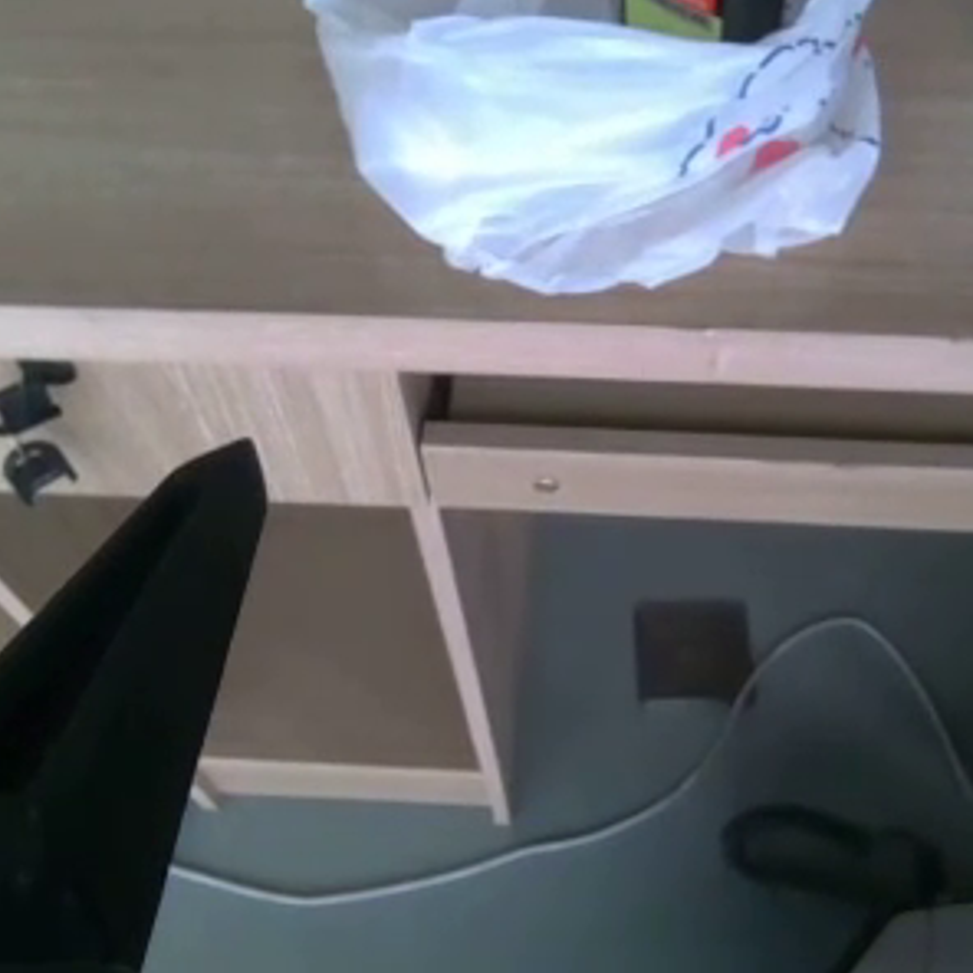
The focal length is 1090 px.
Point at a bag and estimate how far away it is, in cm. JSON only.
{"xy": [590, 149], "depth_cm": 35.0}
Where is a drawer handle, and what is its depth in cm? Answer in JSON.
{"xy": [21, 409], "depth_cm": 42.8}
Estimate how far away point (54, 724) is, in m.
0.089
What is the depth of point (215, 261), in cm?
40.3
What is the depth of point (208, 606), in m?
0.113
